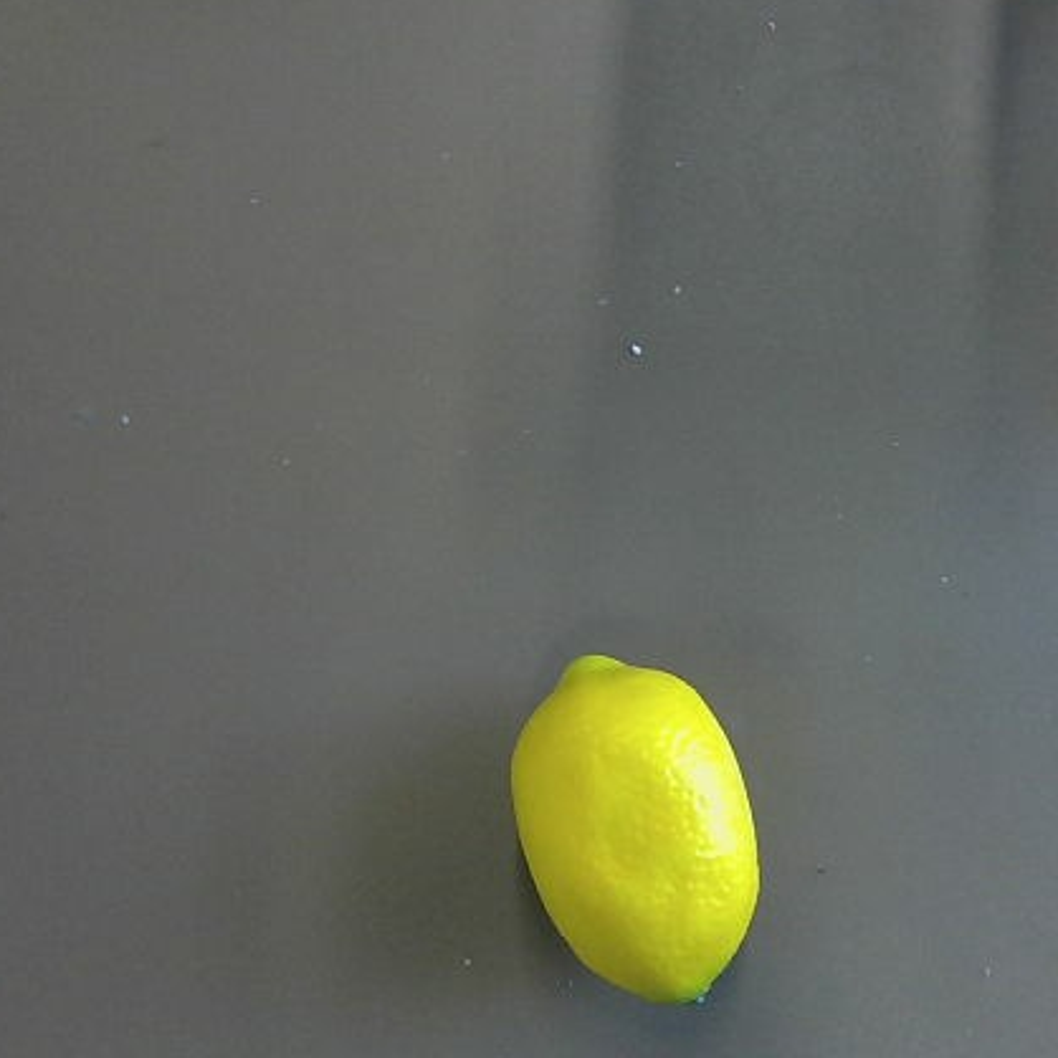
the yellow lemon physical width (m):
0.058
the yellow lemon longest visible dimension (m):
0.092
